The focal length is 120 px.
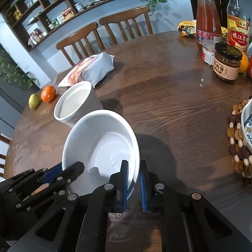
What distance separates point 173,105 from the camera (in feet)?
0.604

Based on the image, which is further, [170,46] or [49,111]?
[49,111]

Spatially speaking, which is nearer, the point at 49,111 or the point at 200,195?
the point at 200,195

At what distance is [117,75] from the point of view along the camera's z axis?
285mm

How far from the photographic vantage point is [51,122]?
0.296 meters

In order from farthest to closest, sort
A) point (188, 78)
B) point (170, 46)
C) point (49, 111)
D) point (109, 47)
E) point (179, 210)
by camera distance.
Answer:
point (109, 47)
point (49, 111)
point (170, 46)
point (188, 78)
point (179, 210)

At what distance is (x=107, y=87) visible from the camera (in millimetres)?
272

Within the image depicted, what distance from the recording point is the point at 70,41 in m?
0.809

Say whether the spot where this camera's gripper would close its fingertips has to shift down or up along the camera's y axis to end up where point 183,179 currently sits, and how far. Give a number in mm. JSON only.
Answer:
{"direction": "down", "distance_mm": 22}

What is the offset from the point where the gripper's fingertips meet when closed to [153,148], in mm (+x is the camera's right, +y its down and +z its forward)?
(29, -13, 34)

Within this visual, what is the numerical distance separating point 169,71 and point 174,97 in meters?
0.081

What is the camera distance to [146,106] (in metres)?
0.203

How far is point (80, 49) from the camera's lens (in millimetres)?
933

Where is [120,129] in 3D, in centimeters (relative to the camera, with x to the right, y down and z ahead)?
(-0.6, 0.4, 14.9)

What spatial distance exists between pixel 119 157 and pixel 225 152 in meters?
0.147

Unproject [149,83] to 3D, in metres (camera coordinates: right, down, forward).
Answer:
(0.047, -0.087, 0.230)

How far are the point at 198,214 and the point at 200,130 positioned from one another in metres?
0.131

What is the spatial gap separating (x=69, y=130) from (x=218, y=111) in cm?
29.2

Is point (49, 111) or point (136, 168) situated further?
point (49, 111)

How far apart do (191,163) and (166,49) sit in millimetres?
322

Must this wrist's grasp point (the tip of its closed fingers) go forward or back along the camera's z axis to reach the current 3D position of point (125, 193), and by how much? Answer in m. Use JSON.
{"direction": "back", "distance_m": 0.053}

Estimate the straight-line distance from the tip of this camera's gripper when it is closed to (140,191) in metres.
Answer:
0.042

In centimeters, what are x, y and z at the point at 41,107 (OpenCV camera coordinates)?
(-33.6, -7.8, 38.7)

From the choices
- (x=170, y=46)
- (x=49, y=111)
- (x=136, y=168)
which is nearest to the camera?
(x=136, y=168)

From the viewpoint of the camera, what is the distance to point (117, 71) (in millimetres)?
296

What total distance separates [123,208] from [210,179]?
0.387ft

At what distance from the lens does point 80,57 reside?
0.961m
